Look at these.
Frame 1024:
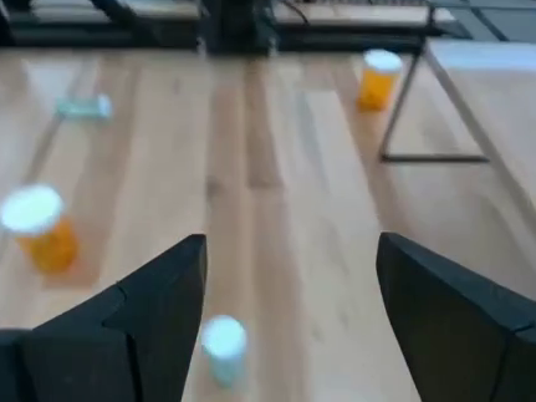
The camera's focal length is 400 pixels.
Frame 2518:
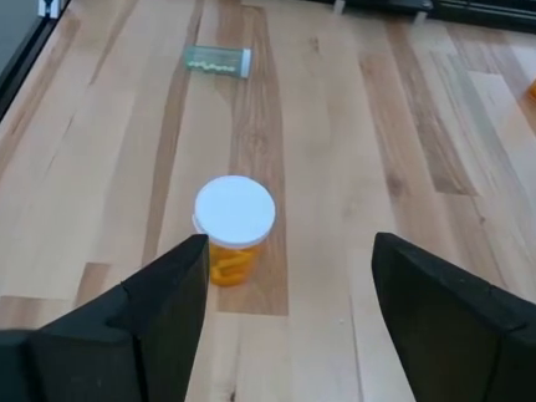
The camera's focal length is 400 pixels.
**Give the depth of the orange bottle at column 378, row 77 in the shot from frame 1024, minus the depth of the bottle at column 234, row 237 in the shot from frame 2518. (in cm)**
28.2 centimeters

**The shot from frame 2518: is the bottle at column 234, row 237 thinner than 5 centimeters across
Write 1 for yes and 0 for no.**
1

